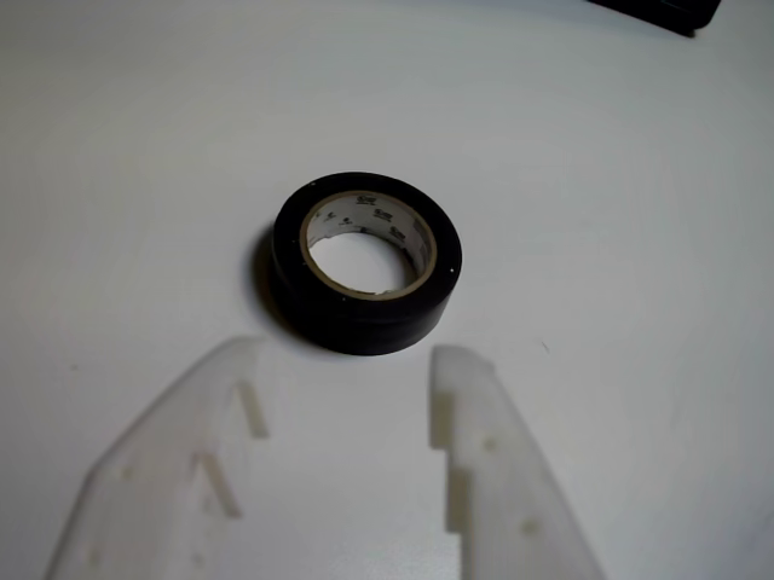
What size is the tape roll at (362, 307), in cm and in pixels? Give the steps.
True span ≈ 14.7 cm
Opposite edges: (275, 222), (445, 303)
Apparent span = √((445 − 275)² + (303 − 222)²) = 188 px
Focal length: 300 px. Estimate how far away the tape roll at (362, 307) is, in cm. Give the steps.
Distance from the camera = focal length × true span ÷ apparent span = 300 × 14.7 ÷ 188 = 23.5 cm
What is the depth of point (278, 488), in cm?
20.8
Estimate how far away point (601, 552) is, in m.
0.21
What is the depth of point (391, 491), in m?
0.22
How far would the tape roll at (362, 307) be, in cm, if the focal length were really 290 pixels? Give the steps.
Distance from the camera = focal length × true span ÷ apparent span = 290 × 14.7 ÷ 188 = 22.7 cm
